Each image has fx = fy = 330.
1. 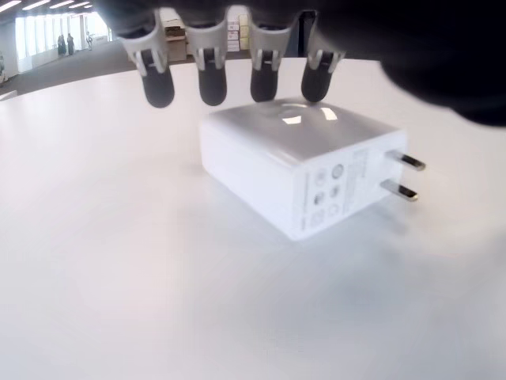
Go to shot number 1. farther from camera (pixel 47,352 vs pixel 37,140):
pixel 37,140
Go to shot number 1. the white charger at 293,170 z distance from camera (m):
0.089
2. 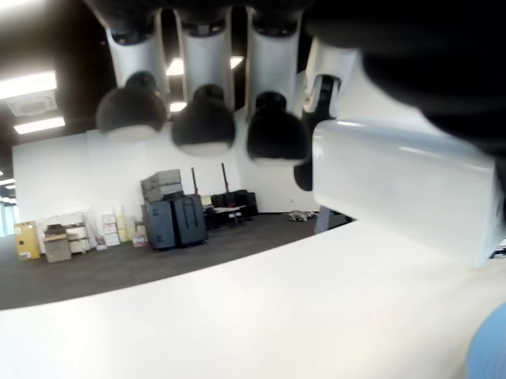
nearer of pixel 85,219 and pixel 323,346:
pixel 323,346
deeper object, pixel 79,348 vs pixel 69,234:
pixel 69,234
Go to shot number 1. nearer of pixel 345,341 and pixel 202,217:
pixel 345,341
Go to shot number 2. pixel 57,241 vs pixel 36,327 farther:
pixel 57,241
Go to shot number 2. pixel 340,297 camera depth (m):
0.329
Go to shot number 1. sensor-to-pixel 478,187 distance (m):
0.130
